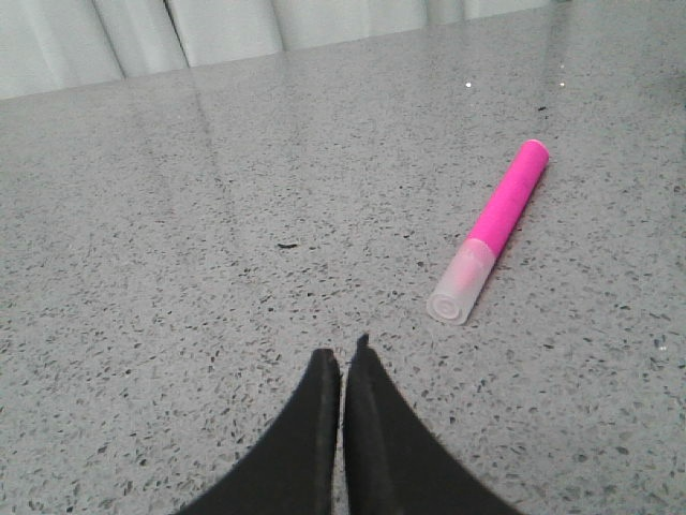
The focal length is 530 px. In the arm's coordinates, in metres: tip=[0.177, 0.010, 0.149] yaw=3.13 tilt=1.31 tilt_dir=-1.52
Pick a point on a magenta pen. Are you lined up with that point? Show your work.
Magenta pen: pixel (493, 229)
Going straight down, the gripper lands at: (379, 501)
Offset right in the picture ≈ 0.056 m
Offset up in the picture ≈ 0.108 m
Picture right, in the arm's axes = (cos(yaw), sin(yaw)) = (cos(3.13), sin(3.13)) = (-1.000, 0.012)
Picture up, in the arm's axes = (-sin(yaw), cos(yaw)) = (-0.012, -1.000)
Move = offset right * picture right + offset up * picture up = 0.056 * (-1.000, 0.012) + 0.108 * (-0.012, -1.000) = (-0.057, -0.107) m
Goal = tip + move = (0.177, 0.010) + (-0.057, -0.107) = (0.120, -0.097) m
Distance to move = sqrt((-0.057)^2 + (-0.107)^2) = 0.121 m
Lined up (within 0.02 m)? 0.121 >= 0.02, so no
